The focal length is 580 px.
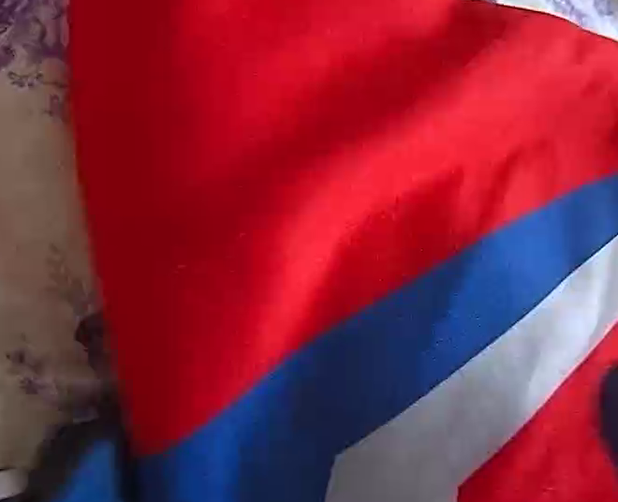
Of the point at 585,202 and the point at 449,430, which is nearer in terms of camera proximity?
the point at 449,430

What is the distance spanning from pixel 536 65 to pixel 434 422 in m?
0.106

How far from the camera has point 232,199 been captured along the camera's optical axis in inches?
4.02

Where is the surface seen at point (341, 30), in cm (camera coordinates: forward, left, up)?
(12.3, -0.6, 4.9)

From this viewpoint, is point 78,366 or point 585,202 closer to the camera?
point 78,366

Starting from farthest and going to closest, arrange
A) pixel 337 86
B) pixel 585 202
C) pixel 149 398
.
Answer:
pixel 585 202 > pixel 337 86 > pixel 149 398

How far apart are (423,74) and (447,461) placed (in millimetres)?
87

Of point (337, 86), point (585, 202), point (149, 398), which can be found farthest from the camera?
point (585, 202)

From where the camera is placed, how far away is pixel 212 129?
0.341 feet

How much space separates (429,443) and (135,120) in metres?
0.084

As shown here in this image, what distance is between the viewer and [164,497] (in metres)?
0.090

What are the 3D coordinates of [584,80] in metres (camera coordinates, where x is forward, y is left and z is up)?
(0.167, -0.089, 0.056)

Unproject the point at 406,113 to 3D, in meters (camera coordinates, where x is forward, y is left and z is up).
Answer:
(0.123, -0.021, 0.030)

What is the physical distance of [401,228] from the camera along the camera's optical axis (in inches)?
4.77

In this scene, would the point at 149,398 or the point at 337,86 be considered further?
the point at 337,86

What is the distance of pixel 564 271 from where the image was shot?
139mm

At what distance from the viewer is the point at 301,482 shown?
0.318ft

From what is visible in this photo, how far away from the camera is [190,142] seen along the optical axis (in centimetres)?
10.3

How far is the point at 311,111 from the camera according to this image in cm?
11.4

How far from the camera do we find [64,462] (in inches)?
3.13

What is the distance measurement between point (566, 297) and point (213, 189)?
9.1cm

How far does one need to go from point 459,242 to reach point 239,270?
5.4cm

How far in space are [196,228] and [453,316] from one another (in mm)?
56
